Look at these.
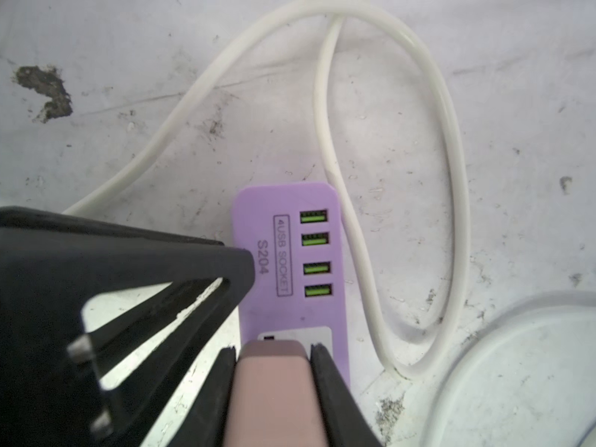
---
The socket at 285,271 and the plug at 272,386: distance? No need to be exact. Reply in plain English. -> Straight line: 5 cm.
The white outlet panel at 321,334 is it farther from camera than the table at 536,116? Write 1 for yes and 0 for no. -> 0
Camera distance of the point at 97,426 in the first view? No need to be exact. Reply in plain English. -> Roughly 6 cm.
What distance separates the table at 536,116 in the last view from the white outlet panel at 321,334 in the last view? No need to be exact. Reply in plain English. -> Roughly 18 cm in a straight line.
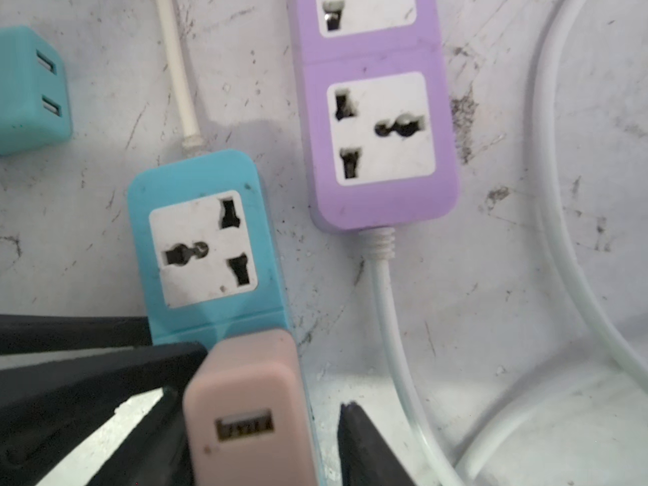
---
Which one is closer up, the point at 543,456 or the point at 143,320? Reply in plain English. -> Looks like the point at 143,320.
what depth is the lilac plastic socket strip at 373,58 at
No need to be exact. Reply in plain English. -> Roughly 12 cm from the viewpoint.
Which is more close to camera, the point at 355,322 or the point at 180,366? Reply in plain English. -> That's the point at 180,366.
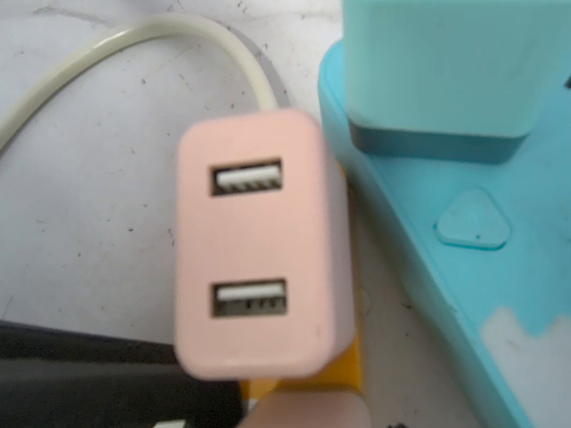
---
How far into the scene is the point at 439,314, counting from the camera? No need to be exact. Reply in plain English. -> About 9 cm from the camera.
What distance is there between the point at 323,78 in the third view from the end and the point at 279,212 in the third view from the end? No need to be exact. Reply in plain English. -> Roughly 8 cm in a straight line.
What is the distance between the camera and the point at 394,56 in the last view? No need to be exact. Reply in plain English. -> It's roughly 7 cm from the lens.
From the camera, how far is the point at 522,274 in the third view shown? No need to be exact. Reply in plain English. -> Roughly 8 cm.
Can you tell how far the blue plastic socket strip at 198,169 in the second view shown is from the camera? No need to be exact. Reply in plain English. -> Depth: 11 cm.
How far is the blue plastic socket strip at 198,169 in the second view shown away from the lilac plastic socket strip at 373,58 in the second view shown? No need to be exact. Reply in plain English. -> Around 7 cm, point to point.
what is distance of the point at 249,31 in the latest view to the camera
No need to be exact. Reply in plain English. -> It's roughly 16 cm from the lens.
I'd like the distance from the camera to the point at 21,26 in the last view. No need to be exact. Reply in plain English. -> 19 cm, roughly.
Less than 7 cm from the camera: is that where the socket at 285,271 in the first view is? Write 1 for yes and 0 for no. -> 0
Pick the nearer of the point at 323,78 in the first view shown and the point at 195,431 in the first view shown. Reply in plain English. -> The point at 195,431 in the first view shown.
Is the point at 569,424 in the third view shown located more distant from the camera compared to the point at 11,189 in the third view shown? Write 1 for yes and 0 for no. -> 0
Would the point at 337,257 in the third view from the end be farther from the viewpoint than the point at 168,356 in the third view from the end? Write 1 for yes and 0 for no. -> 1
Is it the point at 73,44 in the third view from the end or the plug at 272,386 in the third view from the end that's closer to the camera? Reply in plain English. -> The plug at 272,386 in the third view from the end, it seems.
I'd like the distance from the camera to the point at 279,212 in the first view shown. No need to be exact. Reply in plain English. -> Roughly 11 cm from the viewpoint.
